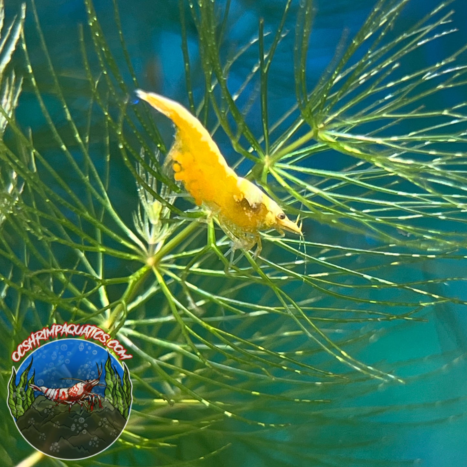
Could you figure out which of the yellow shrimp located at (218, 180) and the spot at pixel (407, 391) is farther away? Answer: I think the spot at pixel (407, 391).
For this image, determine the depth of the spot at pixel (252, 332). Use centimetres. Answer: Its depth is about 9.4cm.
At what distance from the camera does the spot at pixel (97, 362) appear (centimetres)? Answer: Estimated at 7.9cm.
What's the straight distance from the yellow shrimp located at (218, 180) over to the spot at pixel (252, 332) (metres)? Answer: 0.032m
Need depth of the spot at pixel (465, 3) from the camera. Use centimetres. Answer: 8.5cm.
